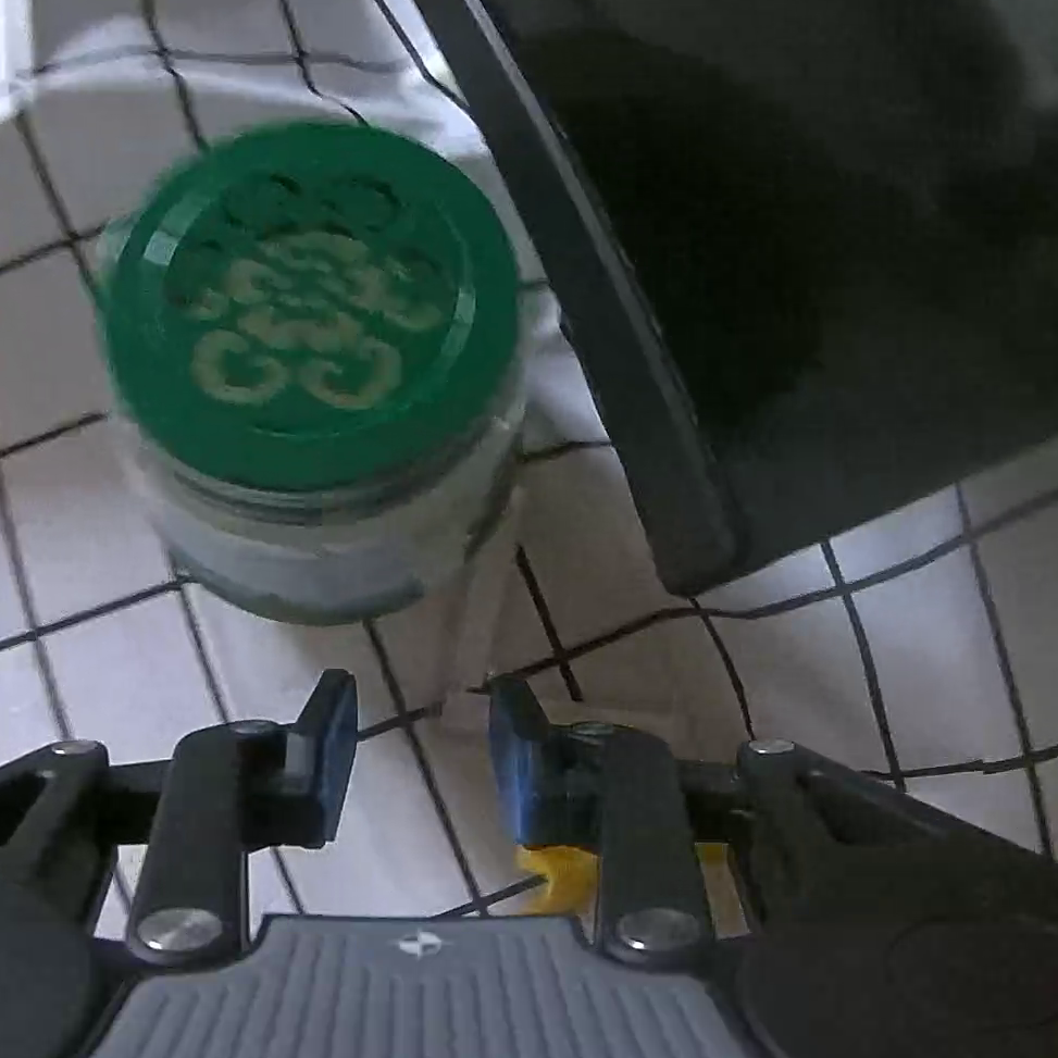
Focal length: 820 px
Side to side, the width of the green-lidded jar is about 0.063 m.
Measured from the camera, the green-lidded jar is 0.123 m away.
